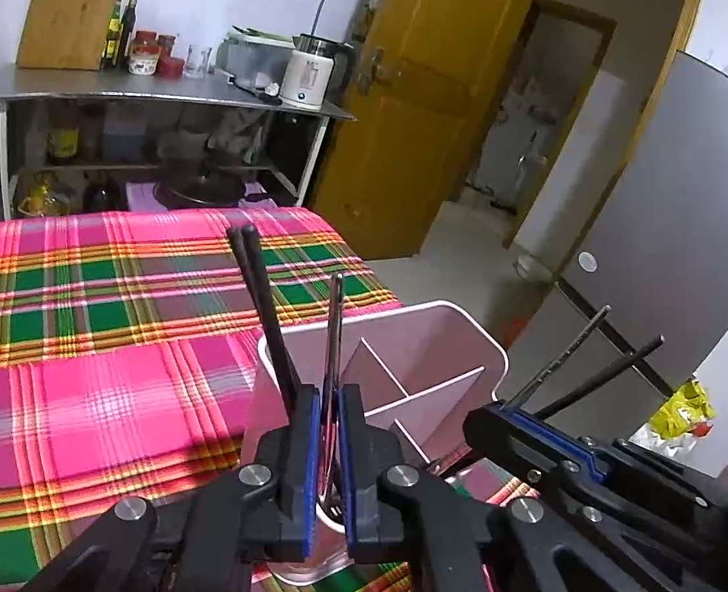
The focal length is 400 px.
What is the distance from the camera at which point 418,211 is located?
6.661 ft

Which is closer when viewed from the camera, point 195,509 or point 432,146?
point 195,509

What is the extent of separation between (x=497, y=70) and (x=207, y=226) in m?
1.768

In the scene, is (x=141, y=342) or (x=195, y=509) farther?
(x=141, y=342)

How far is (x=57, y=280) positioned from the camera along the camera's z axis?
31.8 cm

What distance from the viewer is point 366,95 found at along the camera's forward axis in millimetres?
1356

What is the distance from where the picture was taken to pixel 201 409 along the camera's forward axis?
0.941 ft

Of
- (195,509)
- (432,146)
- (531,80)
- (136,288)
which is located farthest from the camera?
(531,80)

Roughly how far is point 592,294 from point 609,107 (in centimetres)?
205.8

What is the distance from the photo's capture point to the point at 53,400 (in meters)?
0.230

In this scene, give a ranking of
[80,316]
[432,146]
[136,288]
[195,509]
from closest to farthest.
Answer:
[195,509] → [80,316] → [136,288] → [432,146]

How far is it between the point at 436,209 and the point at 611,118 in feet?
5.040

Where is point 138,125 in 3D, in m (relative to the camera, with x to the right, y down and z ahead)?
(-0.778, -0.602, 1.156)

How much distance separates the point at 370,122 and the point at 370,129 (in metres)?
0.028

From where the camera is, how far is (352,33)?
4.952 ft

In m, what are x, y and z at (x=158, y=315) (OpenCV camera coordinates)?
(-0.191, 0.019, 0.340)

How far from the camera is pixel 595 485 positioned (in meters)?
0.105

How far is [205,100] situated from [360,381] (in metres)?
1.021

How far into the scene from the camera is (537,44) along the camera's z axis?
8.974 feet

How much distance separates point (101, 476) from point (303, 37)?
1250mm

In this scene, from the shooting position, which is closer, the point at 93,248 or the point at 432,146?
the point at 93,248

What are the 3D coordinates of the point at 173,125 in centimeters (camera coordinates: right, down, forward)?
(-69.1, -63.0, 126.1)

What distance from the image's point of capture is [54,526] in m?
0.164
